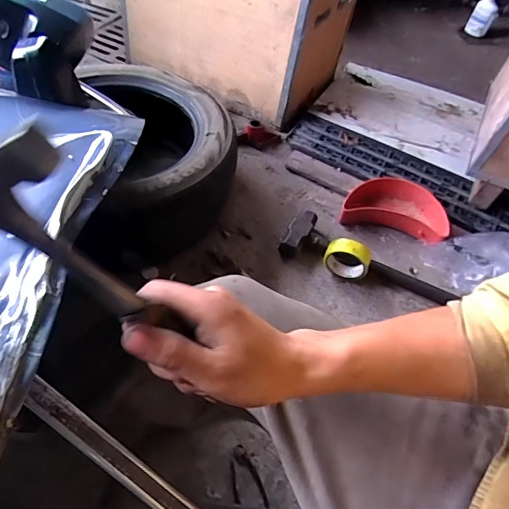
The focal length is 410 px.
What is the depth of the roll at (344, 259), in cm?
95.1
